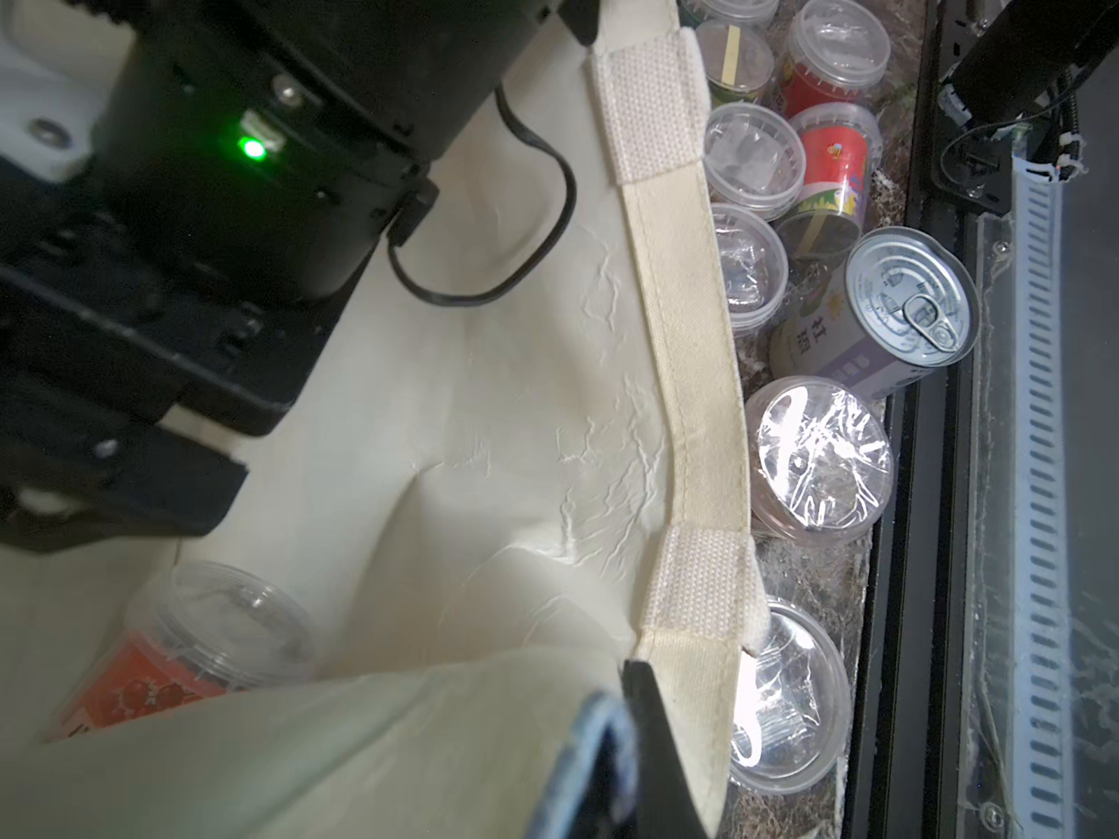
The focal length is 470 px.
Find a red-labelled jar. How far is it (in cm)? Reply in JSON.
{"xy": [838, 54], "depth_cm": 31.2}
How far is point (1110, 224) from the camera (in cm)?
39.3
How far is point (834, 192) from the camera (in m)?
0.288
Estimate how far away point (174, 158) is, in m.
0.097
